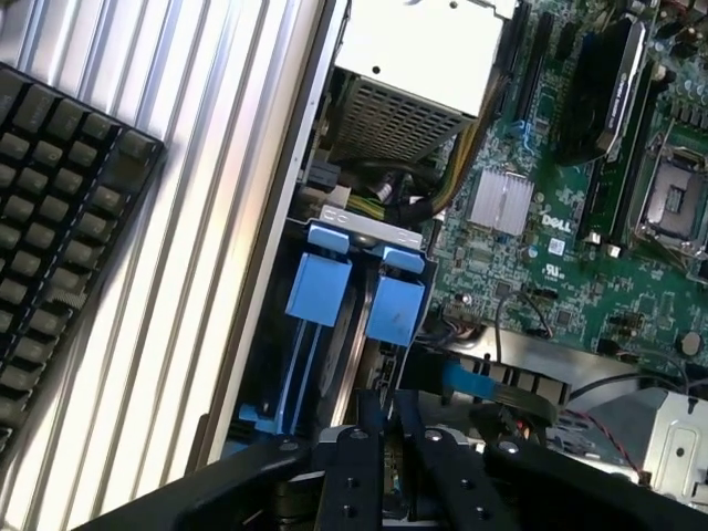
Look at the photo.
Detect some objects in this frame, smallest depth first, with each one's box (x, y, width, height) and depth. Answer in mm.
1. black keyboard: [0, 63, 164, 389]; 273 mm
2. silver heatsink: [468, 169, 65, 67]; 331 mm
3. green motherboard: [434, 0, 274, 366]; 364 mm

